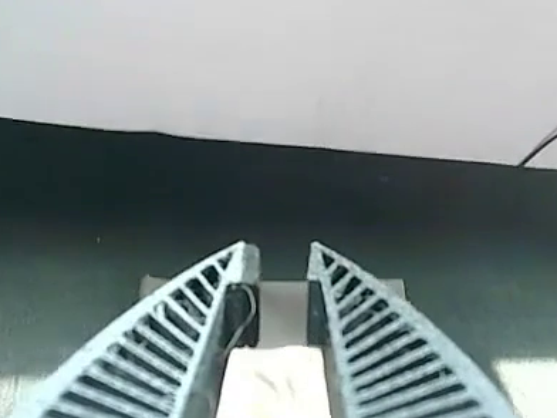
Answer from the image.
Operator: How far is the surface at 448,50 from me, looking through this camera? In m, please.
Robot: 0.435 m
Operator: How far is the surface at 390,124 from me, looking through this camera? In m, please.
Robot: 0.508 m
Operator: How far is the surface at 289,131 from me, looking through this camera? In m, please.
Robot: 0.509 m
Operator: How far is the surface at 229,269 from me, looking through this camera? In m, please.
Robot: 0.130 m
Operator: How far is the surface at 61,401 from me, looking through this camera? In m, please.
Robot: 0.092 m
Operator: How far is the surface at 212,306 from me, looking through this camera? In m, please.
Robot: 0.119 m
